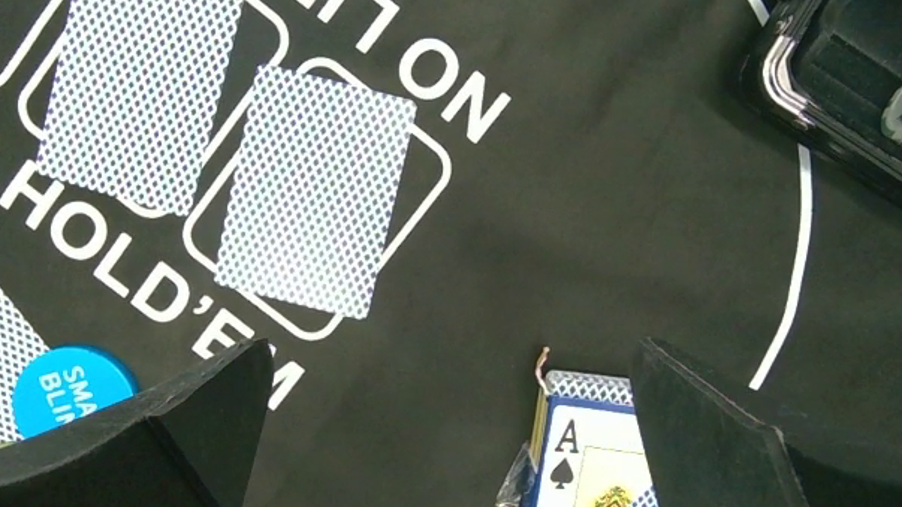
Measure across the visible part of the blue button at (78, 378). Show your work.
Real span ≈ 4.7 cm
Edges: (12, 405), (121, 362)
Span in pixels = √((121 − 12)² + (405 − 362)²) = 117 px
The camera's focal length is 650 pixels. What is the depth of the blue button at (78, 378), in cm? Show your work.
Distance from the camera = focal length × real span ÷ span in pixels = 650 × 4.7 ÷ 117 = 26.1 cm
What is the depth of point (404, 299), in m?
0.26
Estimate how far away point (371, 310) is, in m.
0.26
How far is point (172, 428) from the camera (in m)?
0.10
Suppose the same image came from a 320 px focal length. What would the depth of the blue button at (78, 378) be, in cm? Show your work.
Distance from the camera = focal length × real span ÷ span in pixels = 320 × 4.7 ÷ 117 = 12.9 cm
